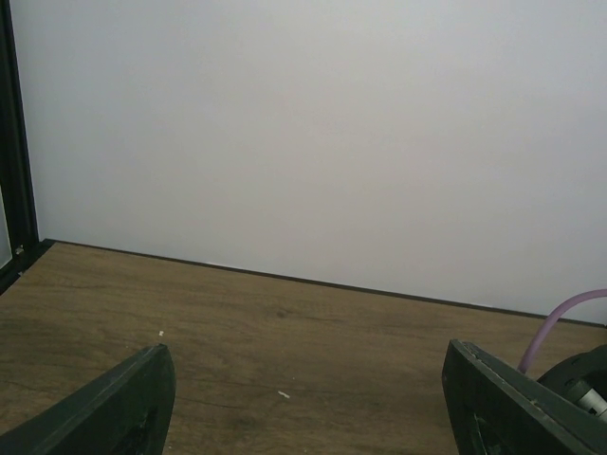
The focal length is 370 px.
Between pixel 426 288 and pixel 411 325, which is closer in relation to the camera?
pixel 411 325

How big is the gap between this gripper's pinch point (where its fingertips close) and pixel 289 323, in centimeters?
49.0

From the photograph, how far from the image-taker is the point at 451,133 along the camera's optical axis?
59.3 centimetres

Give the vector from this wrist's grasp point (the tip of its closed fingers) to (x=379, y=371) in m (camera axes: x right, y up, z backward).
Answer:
(0.103, -0.167, -0.436)

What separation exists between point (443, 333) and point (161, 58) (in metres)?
0.618

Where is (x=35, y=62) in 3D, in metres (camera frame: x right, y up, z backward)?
(-0.373, 0.231, -0.504)

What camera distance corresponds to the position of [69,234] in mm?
632

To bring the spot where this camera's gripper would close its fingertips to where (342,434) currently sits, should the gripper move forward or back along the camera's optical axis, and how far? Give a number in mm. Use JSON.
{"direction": "forward", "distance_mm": 335}

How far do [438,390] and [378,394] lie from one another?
0.097 m

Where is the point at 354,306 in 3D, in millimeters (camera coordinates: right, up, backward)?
(81, -132, -646)

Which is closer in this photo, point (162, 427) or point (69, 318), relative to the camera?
point (162, 427)

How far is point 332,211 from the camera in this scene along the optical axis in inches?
25.45

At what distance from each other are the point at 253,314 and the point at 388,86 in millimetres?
399

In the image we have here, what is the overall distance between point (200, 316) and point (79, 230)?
0.920ft

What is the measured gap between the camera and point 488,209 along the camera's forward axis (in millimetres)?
665

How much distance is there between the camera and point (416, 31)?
1.700ft

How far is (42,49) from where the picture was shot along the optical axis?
49.7cm

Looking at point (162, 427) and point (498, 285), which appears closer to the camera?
point (162, 427)

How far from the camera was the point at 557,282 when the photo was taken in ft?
2.495

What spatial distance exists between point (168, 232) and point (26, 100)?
27.5 cm

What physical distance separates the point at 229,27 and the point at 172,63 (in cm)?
9.6

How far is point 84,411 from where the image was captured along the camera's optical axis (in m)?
0.060

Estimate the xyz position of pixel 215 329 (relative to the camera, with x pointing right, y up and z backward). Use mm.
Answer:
(-130, -140, -525)

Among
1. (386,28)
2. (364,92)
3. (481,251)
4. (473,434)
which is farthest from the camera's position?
(481,251)

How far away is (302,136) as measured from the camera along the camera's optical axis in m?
0.578

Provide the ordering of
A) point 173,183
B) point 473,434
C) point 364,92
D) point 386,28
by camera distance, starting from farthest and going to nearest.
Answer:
point 173,183
point 364,92
point 386,28
point 473,434

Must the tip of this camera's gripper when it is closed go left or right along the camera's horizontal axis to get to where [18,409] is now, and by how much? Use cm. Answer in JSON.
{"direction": "left", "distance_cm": 29.1}
